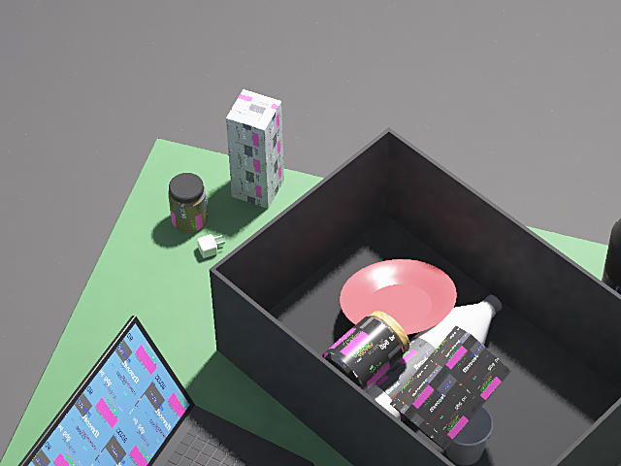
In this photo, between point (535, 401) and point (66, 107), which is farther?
point (66, 107)

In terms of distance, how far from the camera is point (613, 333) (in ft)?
9.09

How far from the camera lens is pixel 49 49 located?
13.663ft

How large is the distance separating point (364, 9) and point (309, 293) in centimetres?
140.7

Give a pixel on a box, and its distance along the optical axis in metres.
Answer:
[255,148], 2.976 metres

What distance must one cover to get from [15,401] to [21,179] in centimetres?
57.4

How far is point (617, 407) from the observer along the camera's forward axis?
258.5cm

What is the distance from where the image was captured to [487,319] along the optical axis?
287.1 centimetres

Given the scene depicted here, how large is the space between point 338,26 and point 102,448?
1752 mm

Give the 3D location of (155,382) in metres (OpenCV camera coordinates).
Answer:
(-0.238, 0.229, 2.766)

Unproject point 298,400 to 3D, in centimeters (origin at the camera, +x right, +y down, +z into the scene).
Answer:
(-1.9, 26.0, 278.9)

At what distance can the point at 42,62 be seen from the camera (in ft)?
13.58

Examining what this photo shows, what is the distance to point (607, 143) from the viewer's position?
3971mm

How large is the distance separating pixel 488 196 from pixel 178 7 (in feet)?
2.98

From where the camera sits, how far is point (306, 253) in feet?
9.65

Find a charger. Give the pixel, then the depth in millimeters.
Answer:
(209, 245), 3013 millimeters

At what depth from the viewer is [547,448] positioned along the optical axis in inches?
109.99

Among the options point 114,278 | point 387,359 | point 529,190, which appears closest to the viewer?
point 387,359

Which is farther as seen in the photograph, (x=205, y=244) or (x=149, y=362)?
(x=205, y=244)
